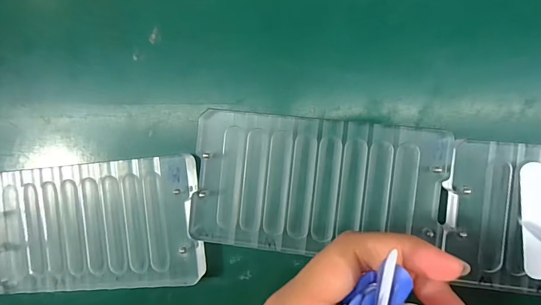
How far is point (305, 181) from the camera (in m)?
0.167
